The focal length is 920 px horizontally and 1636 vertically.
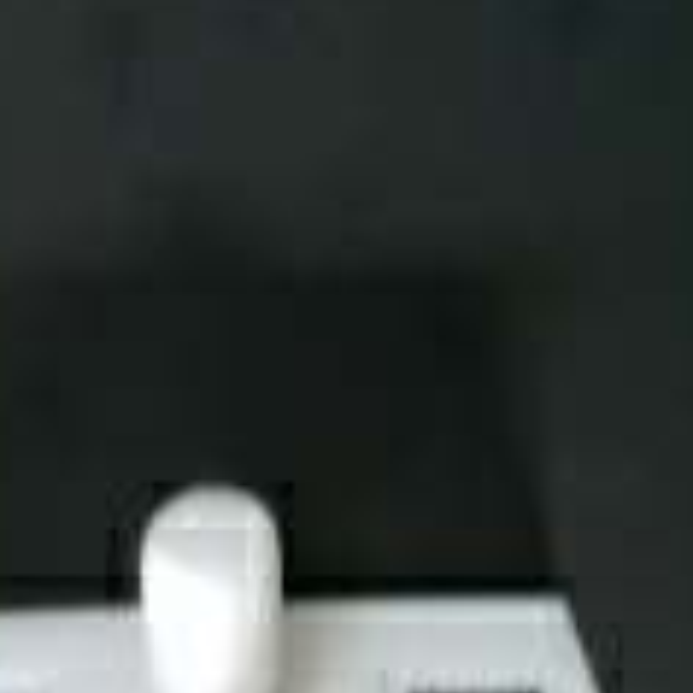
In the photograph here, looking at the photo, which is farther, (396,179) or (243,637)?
(396,179)

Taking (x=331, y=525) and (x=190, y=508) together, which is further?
(x=331, y=525)

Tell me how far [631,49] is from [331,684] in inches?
2.75

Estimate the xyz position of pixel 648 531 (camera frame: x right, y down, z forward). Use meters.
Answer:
(0.050, 0.017, 0.156)

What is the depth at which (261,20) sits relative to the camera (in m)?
0.137

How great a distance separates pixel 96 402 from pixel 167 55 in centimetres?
3.3

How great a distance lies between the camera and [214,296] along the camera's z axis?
144 millimetres

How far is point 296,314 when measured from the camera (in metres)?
0.145

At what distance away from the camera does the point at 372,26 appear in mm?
138

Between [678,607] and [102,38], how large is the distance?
107 millimetres

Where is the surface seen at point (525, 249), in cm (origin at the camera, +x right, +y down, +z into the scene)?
(2.8, -0.9, 14.6)

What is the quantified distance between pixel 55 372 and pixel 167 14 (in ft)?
0.121

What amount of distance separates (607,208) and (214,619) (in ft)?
0.233

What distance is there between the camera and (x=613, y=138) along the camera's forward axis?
0.472 feet

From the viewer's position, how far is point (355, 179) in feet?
0.466

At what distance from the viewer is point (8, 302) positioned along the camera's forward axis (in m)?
0.142

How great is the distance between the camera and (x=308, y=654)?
14.2cm

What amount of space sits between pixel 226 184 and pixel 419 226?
0.099 ft

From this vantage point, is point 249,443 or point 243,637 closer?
point 243,637

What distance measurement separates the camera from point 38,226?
0.459ft

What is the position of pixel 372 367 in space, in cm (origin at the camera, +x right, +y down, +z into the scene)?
(0.4, 0.2, 14.8)
